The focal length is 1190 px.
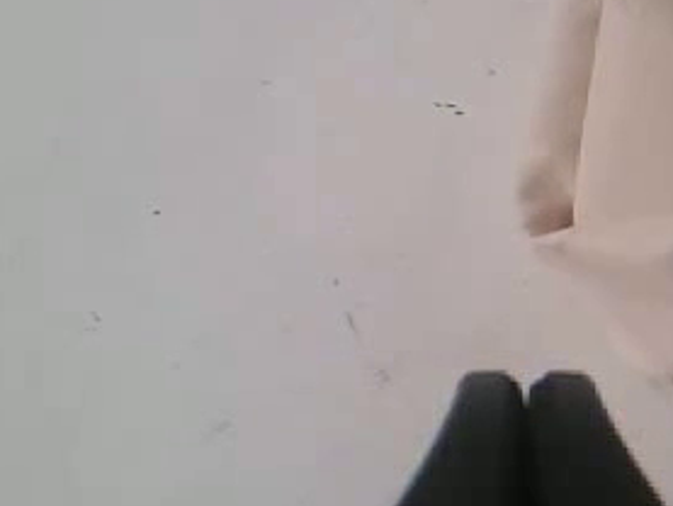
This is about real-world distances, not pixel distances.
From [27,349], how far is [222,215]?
0.052 metres

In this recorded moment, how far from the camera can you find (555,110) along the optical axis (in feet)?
0.958

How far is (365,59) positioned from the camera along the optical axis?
0.321 m

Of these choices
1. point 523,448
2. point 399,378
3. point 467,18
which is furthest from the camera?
point 467,18

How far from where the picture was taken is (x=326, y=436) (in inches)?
9.95

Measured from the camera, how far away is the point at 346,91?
31.4cm

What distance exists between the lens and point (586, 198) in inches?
10.55

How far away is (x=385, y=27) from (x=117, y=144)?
77mm

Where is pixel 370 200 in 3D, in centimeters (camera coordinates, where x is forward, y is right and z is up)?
(28.9, 0.8, 1.2)

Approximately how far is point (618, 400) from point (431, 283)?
5.2 centimetres

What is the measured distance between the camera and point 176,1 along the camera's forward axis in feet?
1.163

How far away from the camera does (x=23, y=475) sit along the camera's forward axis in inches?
10.53

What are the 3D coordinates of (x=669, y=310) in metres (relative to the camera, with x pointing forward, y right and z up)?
(0.241, 0.068, -0.012)

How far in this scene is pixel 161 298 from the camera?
0.287 metres

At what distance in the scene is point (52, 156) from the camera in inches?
12.79

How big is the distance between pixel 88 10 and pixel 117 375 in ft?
0.429

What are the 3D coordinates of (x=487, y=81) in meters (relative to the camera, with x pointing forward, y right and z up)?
(0.305, 0.038, 0.044)

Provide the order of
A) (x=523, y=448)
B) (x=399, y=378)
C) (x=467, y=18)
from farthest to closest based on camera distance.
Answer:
(x=467, y=18), (x=399, y=378), (x=523, y=448)

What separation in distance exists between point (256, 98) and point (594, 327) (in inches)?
4.62

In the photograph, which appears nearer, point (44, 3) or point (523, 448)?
point (523, 448)

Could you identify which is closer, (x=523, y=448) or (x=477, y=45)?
(x=523, y=448)
